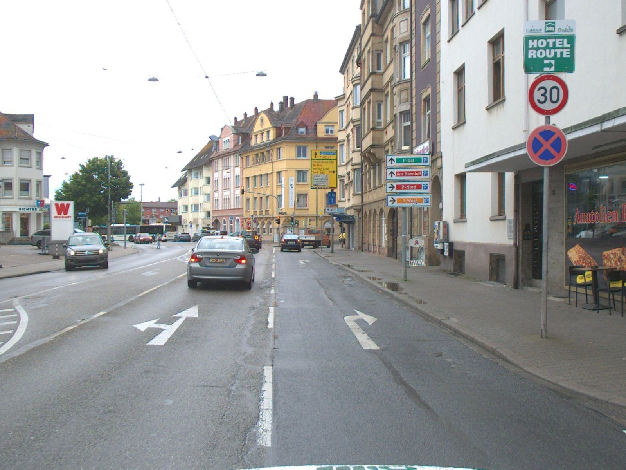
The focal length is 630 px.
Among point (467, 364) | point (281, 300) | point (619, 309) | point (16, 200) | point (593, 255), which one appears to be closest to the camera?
point (467, 364)

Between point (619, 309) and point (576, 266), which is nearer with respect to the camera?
point (619, 309)

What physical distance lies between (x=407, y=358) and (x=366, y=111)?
112 ft

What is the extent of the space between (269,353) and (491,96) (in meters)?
13.8

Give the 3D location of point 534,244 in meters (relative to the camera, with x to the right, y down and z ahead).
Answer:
(5.88, 0.25, 16.60)

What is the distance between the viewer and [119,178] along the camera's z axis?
3132 inches

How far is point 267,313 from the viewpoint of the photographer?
12.3 m

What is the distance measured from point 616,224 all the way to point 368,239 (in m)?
32.7

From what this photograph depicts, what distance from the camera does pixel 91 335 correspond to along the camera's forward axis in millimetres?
9266

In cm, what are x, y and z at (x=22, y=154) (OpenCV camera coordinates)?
(-3243, -856, 7150)

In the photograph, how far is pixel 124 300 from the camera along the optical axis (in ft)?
45.1

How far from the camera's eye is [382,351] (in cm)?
864

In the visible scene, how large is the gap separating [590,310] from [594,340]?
3009 millimetres

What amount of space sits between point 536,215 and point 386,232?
21554 mm

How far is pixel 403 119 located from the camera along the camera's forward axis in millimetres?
31282

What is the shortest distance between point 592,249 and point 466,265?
8942 mm

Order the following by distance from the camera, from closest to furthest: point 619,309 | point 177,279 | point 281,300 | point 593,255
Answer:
point 619,309
point 593,255
point 281,300
point 177,279

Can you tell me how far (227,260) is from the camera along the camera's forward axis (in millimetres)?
16351

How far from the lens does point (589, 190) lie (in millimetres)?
14068

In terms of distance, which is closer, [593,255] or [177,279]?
[593,255]

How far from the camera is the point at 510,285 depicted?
674 inches

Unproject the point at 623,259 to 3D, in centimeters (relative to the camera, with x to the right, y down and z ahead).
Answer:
(584, 44, 1170)

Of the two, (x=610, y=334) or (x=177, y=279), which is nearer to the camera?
(x=610, y=334)
